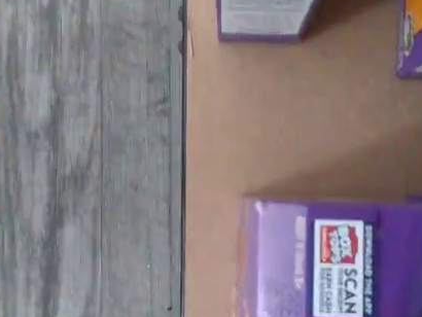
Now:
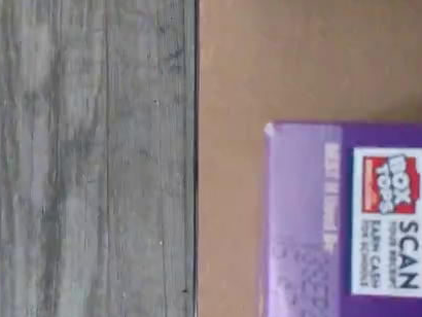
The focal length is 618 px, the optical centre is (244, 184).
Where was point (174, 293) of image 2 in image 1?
[160, 310]
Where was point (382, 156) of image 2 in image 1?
[333, 226]
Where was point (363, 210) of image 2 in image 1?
[321, 261]
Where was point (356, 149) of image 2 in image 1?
[316, 221]
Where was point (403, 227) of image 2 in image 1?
[347, 273]
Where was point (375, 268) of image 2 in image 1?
[328, 299]
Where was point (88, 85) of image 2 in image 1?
[84, 127]
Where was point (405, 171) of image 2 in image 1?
[348, 235]
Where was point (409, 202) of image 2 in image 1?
[350, 256]
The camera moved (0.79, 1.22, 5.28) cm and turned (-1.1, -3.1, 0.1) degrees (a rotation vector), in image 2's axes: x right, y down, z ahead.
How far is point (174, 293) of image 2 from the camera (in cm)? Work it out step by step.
Match in image 1: (160, 310)
Lens distortion: small
With the camera's turn undone = (160, 310) rotated by (1.1, 3.1, -0.1) degrees = (194, 297)
Disparity in x = 194 − 174 = 20 px
Pixels from centre = 194 − 244 = -50 px
Depth = (focal length × move right − pixels from centre × move ahead) ÷ disparity = (618 × 0.79 − (-50) × 5.28) ÷ 20 = (488.22 − (-264)) ÷ 20 = 752.22 ÷ 20 = 37.6 cm
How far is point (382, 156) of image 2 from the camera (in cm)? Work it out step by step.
Match in image 1: (333, 226)
Lens distortion: small
With the camera's turn undone = (333, 226) rotated by (1.1, 3.1, -0.1) degrees = (367, 214)
Disparity in y = 214 − 156 = 58 px
Pixels from centre = 214 − 184 = 30 px
Depth = (focal length × move down − pixels from centre × move ahead) ÷ disparity = (618 × 1.22 − 30 × 5.28) ÷ 58 = (753.96 − 158.4) ÷ 58 = 595.56 ÷ 58 = 10.3 cm
